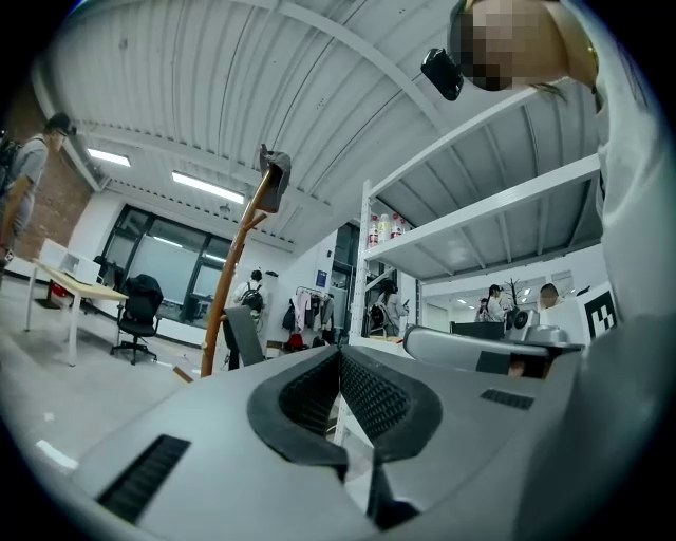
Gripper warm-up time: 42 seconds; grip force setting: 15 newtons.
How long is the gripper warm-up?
The gripper warm-up is 42 seconds.
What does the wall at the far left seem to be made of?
Brick.
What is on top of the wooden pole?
A grey cap.
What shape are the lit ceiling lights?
Long, thin rectangles.
What's the depth to the spot at 242,336? I need it in metres.
0.35
